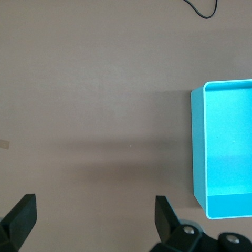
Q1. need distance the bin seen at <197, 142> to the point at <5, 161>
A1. 521 millimeters

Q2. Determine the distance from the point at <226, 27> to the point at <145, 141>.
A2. 364 millimeters

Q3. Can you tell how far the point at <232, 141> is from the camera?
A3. 575 millimeters

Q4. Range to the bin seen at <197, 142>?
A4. 528 millimeters

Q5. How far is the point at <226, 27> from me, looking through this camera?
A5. 547 millimeters

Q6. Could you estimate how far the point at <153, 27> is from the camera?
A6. 536 millimeters

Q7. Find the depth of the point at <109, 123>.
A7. 551 millimeters

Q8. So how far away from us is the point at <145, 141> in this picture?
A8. 561 millimeters

